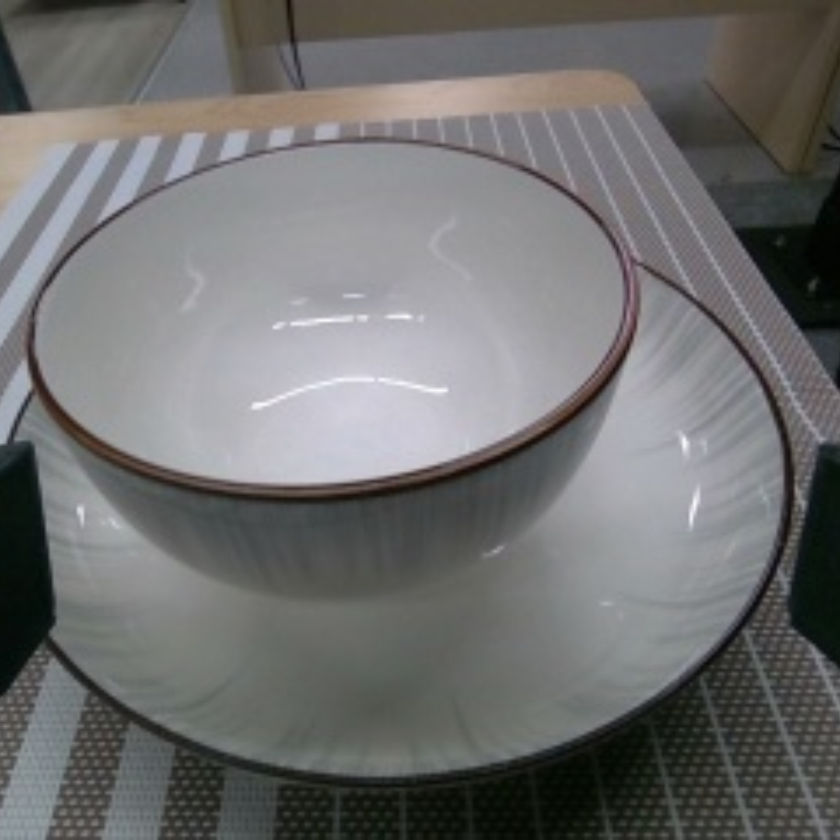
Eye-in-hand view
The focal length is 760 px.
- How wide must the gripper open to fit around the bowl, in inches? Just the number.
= 4.0
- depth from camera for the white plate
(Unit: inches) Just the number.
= 6.2
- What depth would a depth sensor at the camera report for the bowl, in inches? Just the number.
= 7.8
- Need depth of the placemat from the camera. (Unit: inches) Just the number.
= 5.9
